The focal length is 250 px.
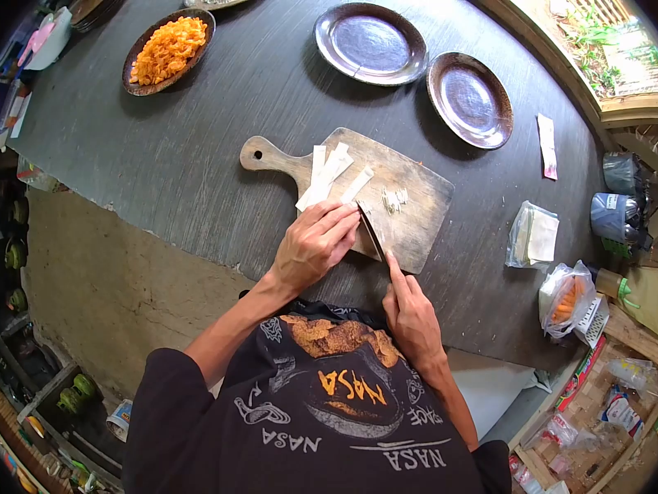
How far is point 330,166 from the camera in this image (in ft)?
1.117

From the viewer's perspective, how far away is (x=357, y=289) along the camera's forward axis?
39.5 cm

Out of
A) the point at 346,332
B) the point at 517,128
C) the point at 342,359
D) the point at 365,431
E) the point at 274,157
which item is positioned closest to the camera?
the point at 365,431

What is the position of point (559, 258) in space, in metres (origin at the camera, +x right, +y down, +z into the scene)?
(0.604, 0.023, 0.454)

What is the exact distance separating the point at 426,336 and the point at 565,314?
454 millimetres

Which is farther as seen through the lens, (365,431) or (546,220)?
(546,220)

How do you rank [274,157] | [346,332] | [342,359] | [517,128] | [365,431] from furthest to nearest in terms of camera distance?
[517,128], [274,157], [346,332], [342,359], [365,431]

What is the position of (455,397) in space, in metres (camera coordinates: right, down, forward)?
(0.207, 0.243, 0.319)

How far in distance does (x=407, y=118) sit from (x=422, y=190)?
0.399ft

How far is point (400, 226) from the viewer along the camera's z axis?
0.371m

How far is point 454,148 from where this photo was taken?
1.226 ft

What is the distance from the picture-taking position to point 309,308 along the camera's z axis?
373mm

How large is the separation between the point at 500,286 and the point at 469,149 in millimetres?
285

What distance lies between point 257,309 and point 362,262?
17.3 centimetres

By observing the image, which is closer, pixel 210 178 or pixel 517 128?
pixel 210 178

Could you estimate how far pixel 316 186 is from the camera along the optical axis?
343 mm

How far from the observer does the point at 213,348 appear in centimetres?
32.1

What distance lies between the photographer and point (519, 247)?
403mm

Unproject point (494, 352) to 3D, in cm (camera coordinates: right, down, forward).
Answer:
(40.0, 25.0, 47.1)

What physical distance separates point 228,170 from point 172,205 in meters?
0.109

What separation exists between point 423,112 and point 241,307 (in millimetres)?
417

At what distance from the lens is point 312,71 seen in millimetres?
323

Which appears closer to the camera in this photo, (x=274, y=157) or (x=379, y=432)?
(x=379, y=432)
